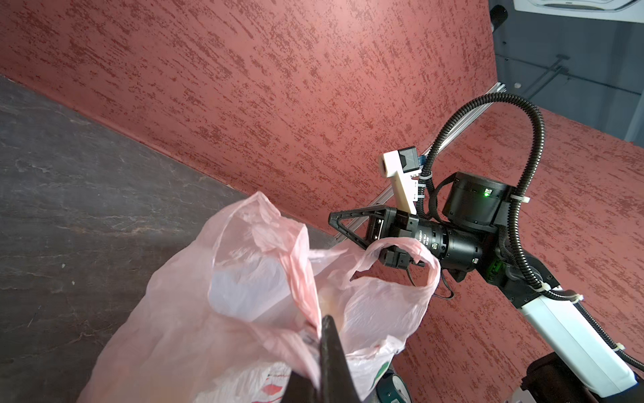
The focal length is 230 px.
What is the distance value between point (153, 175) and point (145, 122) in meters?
0.149

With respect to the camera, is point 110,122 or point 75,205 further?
point 110,122

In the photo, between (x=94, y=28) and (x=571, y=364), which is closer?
(x=571, y=364)

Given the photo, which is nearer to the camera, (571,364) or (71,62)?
(571,364)

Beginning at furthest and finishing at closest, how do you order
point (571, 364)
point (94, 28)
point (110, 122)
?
point (110, 122) > point (94, 28) > point (571, 364)

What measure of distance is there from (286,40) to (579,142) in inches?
37.39

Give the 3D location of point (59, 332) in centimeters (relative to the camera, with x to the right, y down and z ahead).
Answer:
(-32.6, 15.6, 28.2)

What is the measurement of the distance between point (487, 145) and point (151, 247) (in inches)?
44.63

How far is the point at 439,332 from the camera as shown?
78.5 cm

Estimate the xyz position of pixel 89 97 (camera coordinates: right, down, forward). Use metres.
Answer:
(-0.542, -0.226, 0.532)

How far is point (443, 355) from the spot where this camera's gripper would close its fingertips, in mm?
895

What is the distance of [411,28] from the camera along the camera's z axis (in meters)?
0.663

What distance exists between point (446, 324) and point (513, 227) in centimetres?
64.7

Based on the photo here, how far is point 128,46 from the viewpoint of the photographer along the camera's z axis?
1.632 ft

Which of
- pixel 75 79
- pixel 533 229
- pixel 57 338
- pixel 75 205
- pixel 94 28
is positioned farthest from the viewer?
pixel 533 229

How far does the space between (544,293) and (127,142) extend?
2.826ft

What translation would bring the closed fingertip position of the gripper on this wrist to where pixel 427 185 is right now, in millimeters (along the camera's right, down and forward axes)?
(155, -70, 230)

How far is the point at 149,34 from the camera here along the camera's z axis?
0.497 meters

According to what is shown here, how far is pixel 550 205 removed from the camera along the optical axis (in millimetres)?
711

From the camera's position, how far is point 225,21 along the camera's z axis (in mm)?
523

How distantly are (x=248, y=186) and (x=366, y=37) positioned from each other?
579mm

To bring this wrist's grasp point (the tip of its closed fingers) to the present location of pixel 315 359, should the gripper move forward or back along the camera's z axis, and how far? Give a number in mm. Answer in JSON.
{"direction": "back", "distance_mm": 24}

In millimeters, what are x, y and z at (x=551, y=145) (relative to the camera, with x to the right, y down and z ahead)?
(785, -172, 763)

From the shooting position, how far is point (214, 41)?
1.769 feet

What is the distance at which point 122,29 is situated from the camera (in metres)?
0.479

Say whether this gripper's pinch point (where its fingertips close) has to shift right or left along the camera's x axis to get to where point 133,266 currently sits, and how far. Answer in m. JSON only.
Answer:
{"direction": "left", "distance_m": 0.325}

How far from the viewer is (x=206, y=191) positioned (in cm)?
66.8
